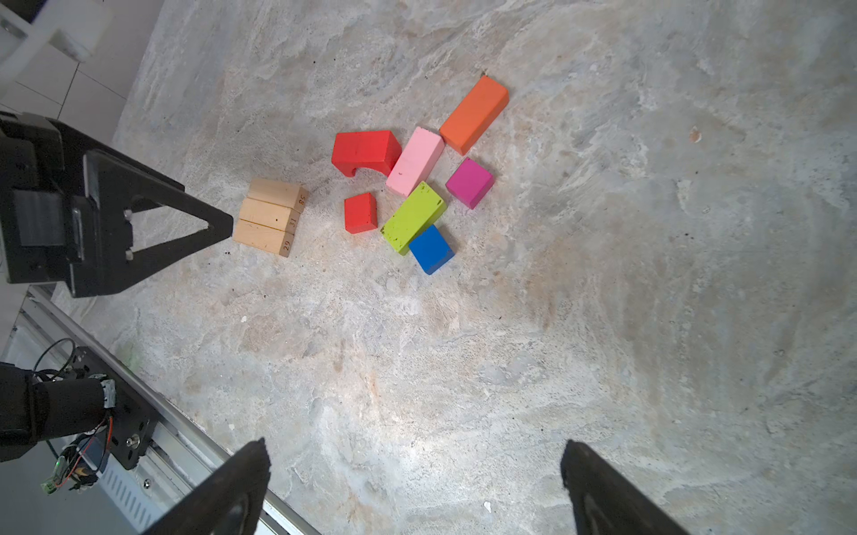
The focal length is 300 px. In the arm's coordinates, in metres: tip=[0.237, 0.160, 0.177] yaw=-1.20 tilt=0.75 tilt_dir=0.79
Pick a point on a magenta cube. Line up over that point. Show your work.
Magenta cube: at (468, 184)
Where the gripper would land: (481, 394)
Error right in the picture ≈ 0.001 m
Error up in the picture ≈ 0.167 m
Picture right, in the arm's axes = (cos(yaw), sin(yaw)) = (cos(-1.20), sin(-1.20)) = (0.362, -0.932)
Picture up, in the arm's axes = (-sin(yaw), cos(yaw)) = (0.932, 0.362)
Move = error right × picture right + error up × picture up = 0.001 × (0.362, -0.932) + 0.167 × (0.932, 0.362) = (0.156, 0.060) m
New position = tip + move = (0.237, 0.160) + (0.156, 0.060) = (0.393, 0.220) m
Distance to move = √(0.156² + 0.060²) = 0.167 m
Lined up before the move (within 0.02 m)? 0.167 ≥ 0.02, so no
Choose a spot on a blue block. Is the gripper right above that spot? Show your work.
Blue block: at (430, 248)
Where the gripper would land: (481, 394)
Error right in the picture ≈ -0.037 m
Error up in the picture ≈ 0.117 m
Picture right, in the arm's axes = (cos(yaw), sin(yaw)) = (cos(-1.20), sin(-1.20)) = (0.362, -0.932)
Picture up, in the arm's axes = (-sin(yaw), cos(yaw)) = (0.932, 0.362)
Move = error right × picture right + error up × picture up = -0.037 × (0.362, -0.932) + 0.117 × (0.932, 0.362) = (0.096, 0.077) m
New position = tip + move = (0.237, 0.160) + (0.096, 0.077) = (0.333, 0.237) m
Distance to move = √(0.096² + 0.077²) = 0.123 m
Lined up (within 0.02 m)? 0.123 ≥ 0.02, so no
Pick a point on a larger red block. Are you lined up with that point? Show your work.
Larger red block: at (361, 149)
Where the gripper would land: (481, 394)
Error right in the picture ≈ -0.099 m
Error up in the picture ≈ 0.214 m
Picture right, in the arm's axes = (cos(yaw), sin(yaw)) = (cos(-1.20), sin(-1.20)) = (0.362, -0.932)
Picture up, in the arm's axes = (-sin(yaw), cos(yaw)) = (0.932, 0.362)
Move = error right × picture right + error up × picture up = -0.099 × (0.362, -0.932) + 0.214 × (0.932, 0.362) = (0.164, 0.170) m
New position = tip + move = (0.237, 0.160) + (0.164, 0.170) = (0.401, 0.330) m
Distance to move = √(0.164² + 0.170²) = 0.236 m
Lined up (within 0.02 m)? 0.236 ≥ 0.02, so no
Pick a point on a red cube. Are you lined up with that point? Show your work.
Red cube: at (361, 218)
Where the gripper would land: (481, 394)
Error right in the picture ≈ -0.106 m
Error up in the picture ≈ 0.155 m
Picture right, in the arm's axes = (cos(yaw), sin(yaw)) = (cos(-1.20), sin(-1.20)) = (0.362, -0.932)
Picture up, in the arm's axes = (-sin(yaw), cos(yaw)) = (0.932, 0.362)
Move = error right × picture right + error up × picture up = -0.106 × (0.362, -0.932) + 0.155 × (0.932, 0.362) = (0.106, 0.155) m
New position = tip + move = (0.237, 0.160) + (0.106, 0.155) = (0.343, 0.315) m
Distance to move = √(0.106² + 0.155²) = 0.188 m
Lined up (within 0.02 m)? 0.188 ≥ 0.02, so no
